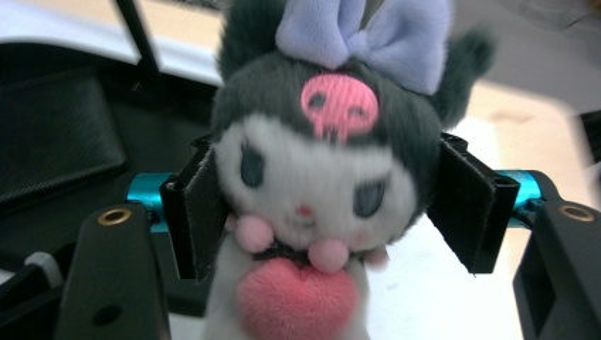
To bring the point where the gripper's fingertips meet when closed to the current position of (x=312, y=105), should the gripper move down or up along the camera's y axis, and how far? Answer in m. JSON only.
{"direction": "up", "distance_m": 0.024}

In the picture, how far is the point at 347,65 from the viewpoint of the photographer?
0.089 meters

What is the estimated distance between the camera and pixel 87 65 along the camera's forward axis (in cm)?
23.5

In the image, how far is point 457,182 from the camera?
0.088 metres

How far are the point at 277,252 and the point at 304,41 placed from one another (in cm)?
6.1

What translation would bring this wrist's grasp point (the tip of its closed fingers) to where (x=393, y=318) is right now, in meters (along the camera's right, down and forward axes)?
(0.050, 0.087, 0.081)

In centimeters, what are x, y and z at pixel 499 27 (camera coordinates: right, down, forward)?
(97.6, -69.5, 149.5)

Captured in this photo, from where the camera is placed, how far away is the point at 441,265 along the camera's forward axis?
0.214 meters

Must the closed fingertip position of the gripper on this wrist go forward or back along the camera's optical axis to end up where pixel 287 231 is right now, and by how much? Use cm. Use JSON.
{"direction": "back", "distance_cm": 2.6}

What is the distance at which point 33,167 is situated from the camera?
7.74 inches

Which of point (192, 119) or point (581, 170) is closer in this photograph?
point (192, 119)

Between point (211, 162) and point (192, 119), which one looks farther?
point (192, 119)

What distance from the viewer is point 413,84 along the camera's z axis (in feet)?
0.293

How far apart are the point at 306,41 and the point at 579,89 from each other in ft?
5.891

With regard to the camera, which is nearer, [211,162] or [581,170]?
[211,162]

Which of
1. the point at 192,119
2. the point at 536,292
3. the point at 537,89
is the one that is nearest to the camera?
the point at 536,292

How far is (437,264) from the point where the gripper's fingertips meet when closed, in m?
0.146

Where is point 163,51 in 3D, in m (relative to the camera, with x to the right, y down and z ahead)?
(-0.124, -0.107, 0.279)

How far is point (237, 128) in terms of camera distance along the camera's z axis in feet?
0.279

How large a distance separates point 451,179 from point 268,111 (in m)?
0.057

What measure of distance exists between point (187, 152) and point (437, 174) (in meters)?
0.182

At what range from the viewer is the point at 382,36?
90mm

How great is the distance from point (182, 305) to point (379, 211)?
145 mm

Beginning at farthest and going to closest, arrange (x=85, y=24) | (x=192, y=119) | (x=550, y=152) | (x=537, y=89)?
1. (x=537, y=89)
2. (x=550, y=152)
3. (x=85, y=24)
4. (x=192, y=119)

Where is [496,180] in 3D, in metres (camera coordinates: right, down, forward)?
(0.048, 0.003, 0.075)

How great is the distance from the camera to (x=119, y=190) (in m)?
0.083
